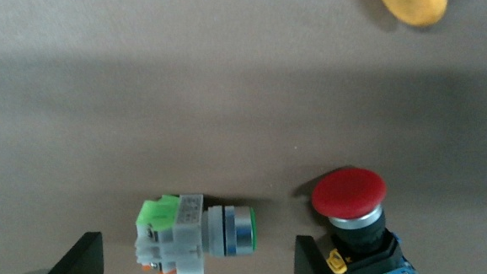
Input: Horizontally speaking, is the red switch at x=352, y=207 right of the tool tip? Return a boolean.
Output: True
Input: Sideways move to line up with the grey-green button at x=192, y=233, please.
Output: 0.4 centimeters left.
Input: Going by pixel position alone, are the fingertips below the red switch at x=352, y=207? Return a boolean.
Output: True.
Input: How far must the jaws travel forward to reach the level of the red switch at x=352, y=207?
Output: Approximately 0.6 centimeters.
